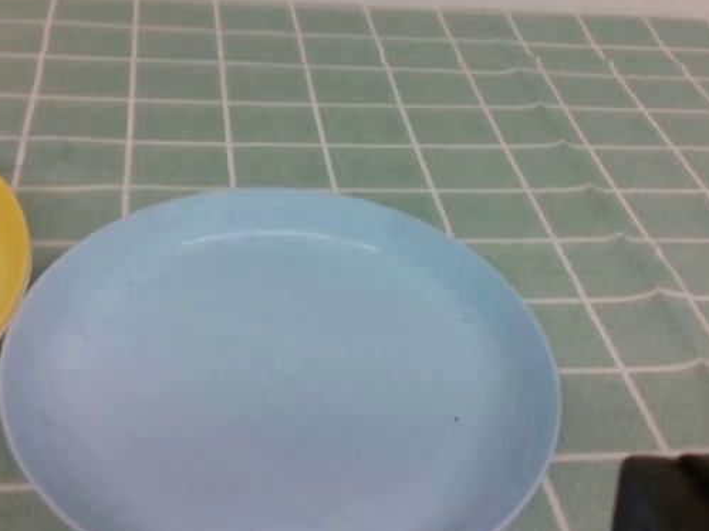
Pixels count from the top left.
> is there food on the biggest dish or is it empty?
Empty
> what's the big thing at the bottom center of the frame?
It's a light blue oval plate.
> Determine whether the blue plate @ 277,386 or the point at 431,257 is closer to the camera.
blue plate @ 277,386
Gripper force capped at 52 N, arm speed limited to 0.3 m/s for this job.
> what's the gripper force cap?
52 N
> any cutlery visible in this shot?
No, none visible
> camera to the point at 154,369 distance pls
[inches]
11.8
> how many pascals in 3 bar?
3 bar is 300,000 pascals.
